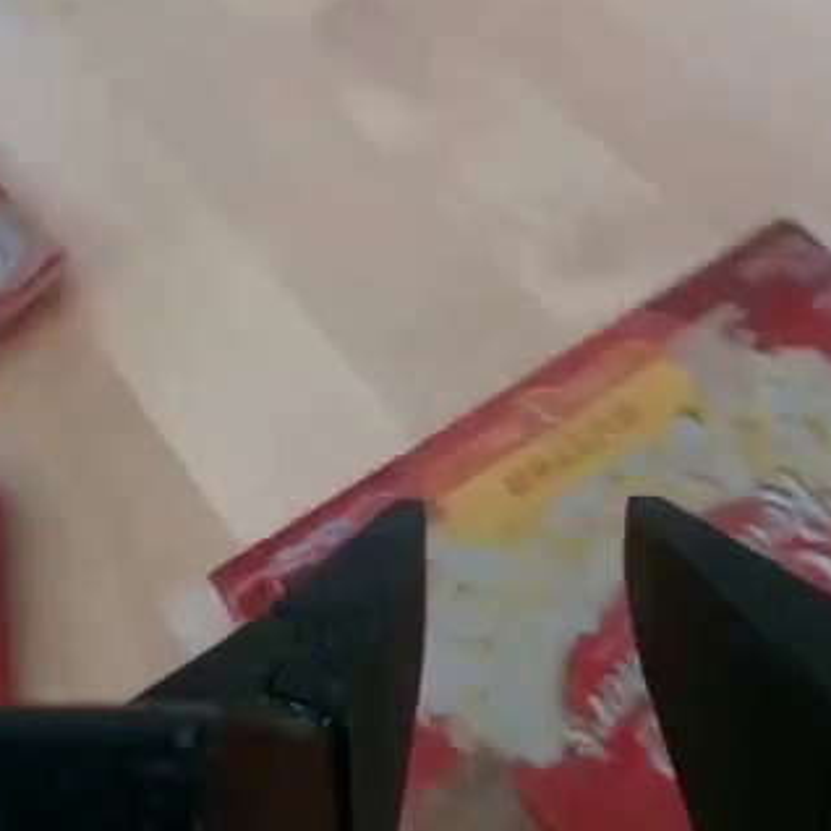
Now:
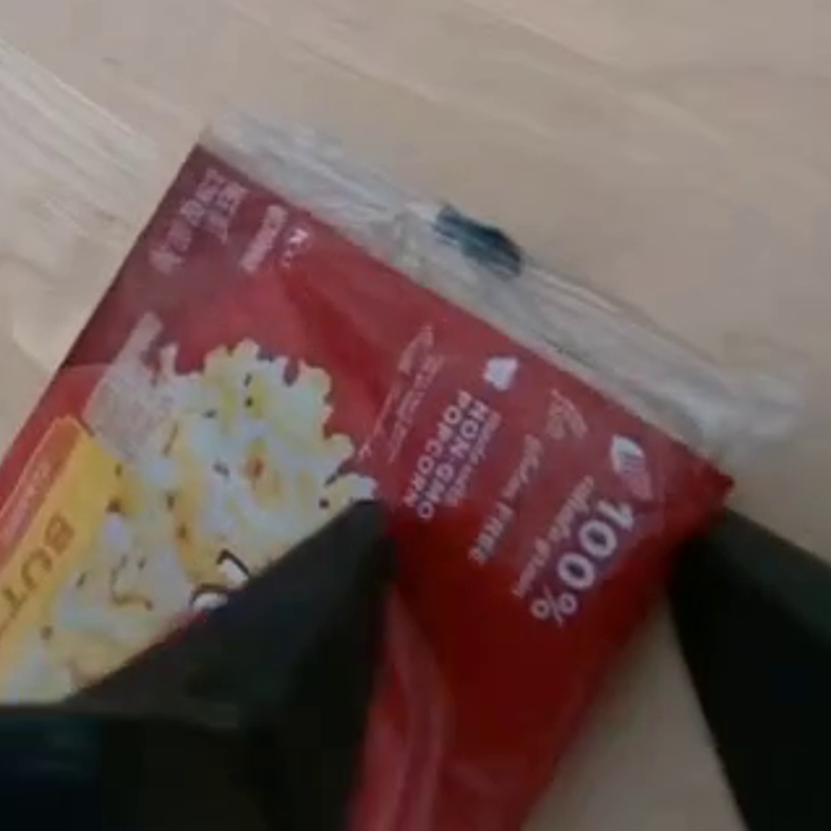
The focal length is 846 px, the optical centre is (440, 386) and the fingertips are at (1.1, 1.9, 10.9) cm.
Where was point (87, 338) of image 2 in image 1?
[665, 300]
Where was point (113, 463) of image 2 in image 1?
[688, 385]
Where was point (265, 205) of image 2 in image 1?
out of view
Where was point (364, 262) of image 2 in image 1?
out of view
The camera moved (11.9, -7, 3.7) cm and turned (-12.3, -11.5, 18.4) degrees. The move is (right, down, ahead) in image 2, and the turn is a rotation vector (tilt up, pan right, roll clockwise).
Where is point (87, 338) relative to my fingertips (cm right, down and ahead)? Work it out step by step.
Same point in image 1: (665, 300)
Lens distortion: small
Without the rotation = (665, 300) rotated by (12.3, 11.5, -18.4) degrees = (800, -10)
Shift in x = 800 − 87 = 713 px
Pixels from centre = 800 − 440 = 360 px
Depth = (focal length × move right − pixels from centre × move ahead) / shift = (846 × 11.9 − 360 × 3.7) / 713 = (10067.4 − 1332) / 713 = 8735.4 / 713 = 12.3 cm
Right of the camera = (x − centre x) × depth / focal length = (87 − 440) × 12.3 / 846 = -5.1 cm
Down from the camera = (y − centre y) × depth / focal length = (338 − 386) × 12.3 / 846 = -0.7 cm
From the fingertips = (right, down, depth) − fingertips = (-5.1, -0.7, 12.3) − (1.1, 1.9, 10.9) = (-6.2, -2.6, 1.4) cm
Would closing now pinch that exact spot? no
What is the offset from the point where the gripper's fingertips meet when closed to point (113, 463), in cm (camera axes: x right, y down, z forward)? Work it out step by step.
Same point in image 1: (688, 385)
Lens distortion: small
Without the rotation = (688, 385) rotated by (12.3, 11.5, -18.4) degrees = (851, 76)
Shift in x = 851 − 113 = 738 px
Pixels from centre = 851 − 440 = 411 px
Depth = (focal length × move right − pixels from centre × move ahead) / shift = (846 × 11.9 − 411 × 3.7) / 738 = (10067.4 − 1520.7) / 738 = 8546.7 / 738 = 11.6 cm
Right of the camera = (x − centre x) × depth / focal length = (113 − 440) × 11.6 / 846 = -4.5 cm
Down from the camera = (y − centre y) × depth / focal length = (463 − 386) × 11.6 / 846 = 1.1 cm
From the fingertips = (right, down, depth) − fingertips = (-4.5, 1.1, 11.6) − (1.1, 1.9, 10.9) = (-5.6, -0.8, 0.7) cm
Would closing now pinch that exact spot? no
